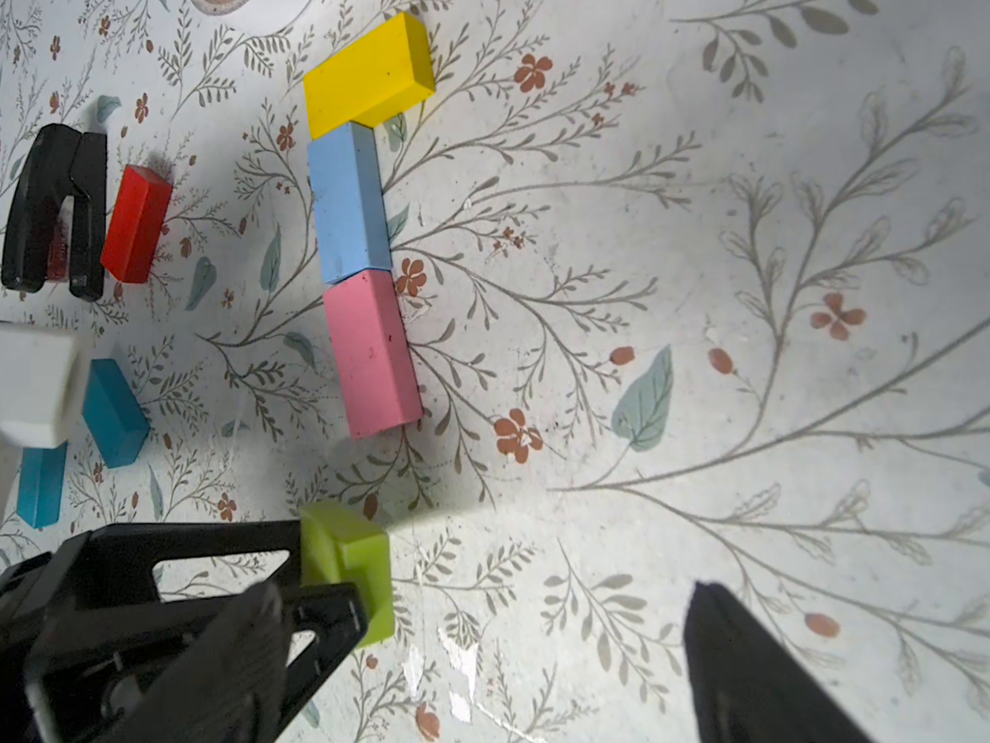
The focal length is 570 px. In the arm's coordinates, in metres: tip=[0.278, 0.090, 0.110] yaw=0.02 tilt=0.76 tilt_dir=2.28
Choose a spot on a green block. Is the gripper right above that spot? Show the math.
Green block: at (351, 567)
Going straight down, the gripper lands at: (659, 488)
Gap right in the picture ≈ -0.083 m
Gap up in the picture ≈ -0.022 m
Picture right, in the arm's axes = (cos(yaw), sin(yaw)) = (cos(0.02), sin(0.02)) = (1.000, 0.020)
Picture up, in the arm's axes = (-sin(yaw), cos(yaw)) = (-0.020, 1.000)
Move = gap right · picture right + gap up · picture up = -0.083 · (1.000, 0.020) + (-0.022) · (-0.020, 1.000) = (-0.083, -0.024) m
New position = tip + move = (0.278, 0.090) + (-0.083, -0.024) = (0.195, 0.066) m
Length of the move = √((-0.083)² + (-0.024)²) = 0.086 m
Lined up (within 0.02 m)? 0.086 ≥ 0.02, so no
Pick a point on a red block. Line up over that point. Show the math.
Red block: at (136, 223)
Going straight down, the gripper lands at: (659, 488)
Gap right in the picture ≈ -0.295 m
Gap up in the picture ≈ 0.107 m
Picture right, in the arm's axes = (cos(yaw), sin(yaw)) = (cos(0.02), sin(0.02)) = (1.000, 0.020)
Picture up, in the arm's axes = (-sin(yaw), cos(yaw)) = (-0.020, 1.000)
Move = gap right · picture right + gap up · picture up = -0.295 · (1.000, 0.020) + 0.107 · (-0.020, 1.000) = (-0.297, 0.101) m
New position = tip + move = (0.278, 0.090) + (-0.297, 0.101) = (-0.019, 0.191) m
Length of the move = √((-0.297)² + 0.101²) = 0.314 m
Already lined up (within 0.02 m)? 0.314 ≥ 0.02, so no
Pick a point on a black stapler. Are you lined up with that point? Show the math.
Black stapler: at (52, 206)
Going straight down, the gripper lands at: (659, 488)
Gap right in the picture ≈ -0.364 m
Gap up in the picture ≈ 0.121 m
Picture right, in the arm's axes = (cos(yaw), sin(yaw)) = (cos(0.02), sin(0.02)) = (1.000, 0.020)
Picture up, in the arm's axes = (-sin(yaw), cos(yaw)) = (-0.020, 1.000)
Move = gap right · picture right + gap up · picture up = -0.364 · (1.000, 0.020) + 0.121 · (-0.020, 1.000) = (-0.366, 0.114) m
New position = tip + move = (0.278, 0.090) + (-0.366, 0.114) = (-0.088, 0.204) m
Length of the move = √((-0.366)² + 0.114²) = 0.383 m
Lined up (within 0.02 m)? 0.383 ≥ 0.02, so no
